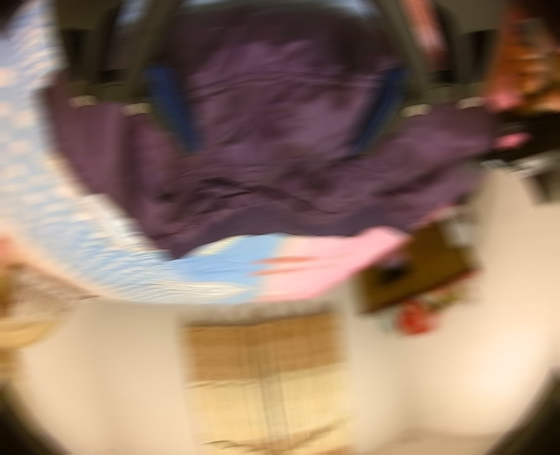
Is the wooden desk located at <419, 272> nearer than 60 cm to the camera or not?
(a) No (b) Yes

(a) No

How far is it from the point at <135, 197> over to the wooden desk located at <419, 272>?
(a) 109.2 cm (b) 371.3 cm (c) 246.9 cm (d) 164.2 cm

(d) 164.2 cm

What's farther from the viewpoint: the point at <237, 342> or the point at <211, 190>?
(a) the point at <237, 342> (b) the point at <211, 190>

(a) the point at <237, 342>

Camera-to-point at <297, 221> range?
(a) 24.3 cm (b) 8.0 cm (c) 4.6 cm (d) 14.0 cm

(a) 24.3 cm

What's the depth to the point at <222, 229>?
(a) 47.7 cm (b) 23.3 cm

(b) 23.3 cm

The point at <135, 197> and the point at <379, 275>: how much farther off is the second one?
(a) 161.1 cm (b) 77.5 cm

(a) 161.1 cm

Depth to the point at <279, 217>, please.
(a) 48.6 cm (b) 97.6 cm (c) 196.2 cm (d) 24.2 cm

(d) 24.2 cm

